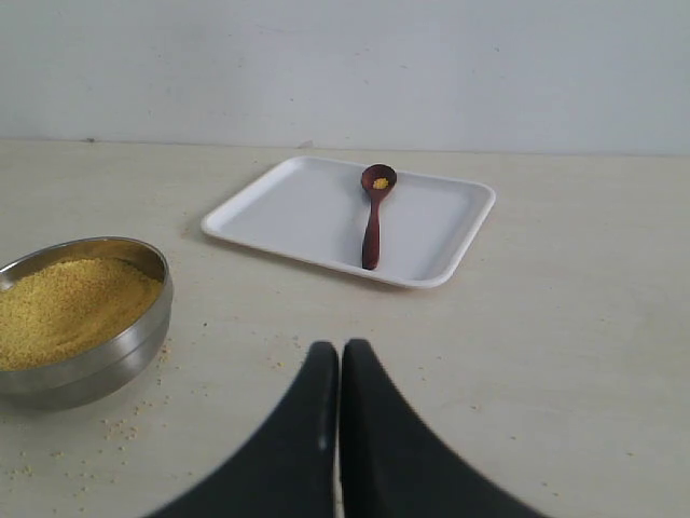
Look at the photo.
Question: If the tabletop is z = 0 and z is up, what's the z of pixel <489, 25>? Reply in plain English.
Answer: Pixel <489, 25> is 5.9 inches above the tabletop.

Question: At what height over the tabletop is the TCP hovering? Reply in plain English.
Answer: The fingertips are 7.4 inches off the tabletop.

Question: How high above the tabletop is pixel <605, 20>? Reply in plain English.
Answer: Relative to the tabletop, the height of pixel <605, 20> is 6.0 inches.

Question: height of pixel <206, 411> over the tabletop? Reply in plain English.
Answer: Relative to the tabletop, the height of pixel <206, 411> is 0.0 inches.

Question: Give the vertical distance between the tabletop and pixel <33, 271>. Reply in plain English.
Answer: Measured up from the tabletop, pixel <33, 271> is at 2.2 inches.

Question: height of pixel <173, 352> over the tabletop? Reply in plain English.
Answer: Measured up from the tabletop, pixel <173, 352> is at 0.0 inches.

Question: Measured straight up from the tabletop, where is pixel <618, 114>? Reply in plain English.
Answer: Measured up from the tabletop, pixel <618, 114> is at 2.0 inches.

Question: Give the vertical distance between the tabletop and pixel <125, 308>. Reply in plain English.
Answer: Measured up from the tabletop, pixel <125, 308> is at 1.7 inches.

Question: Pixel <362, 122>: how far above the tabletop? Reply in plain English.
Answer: Relative to the tabletop, the height of pixel <362, 122> is 1.4 inches.

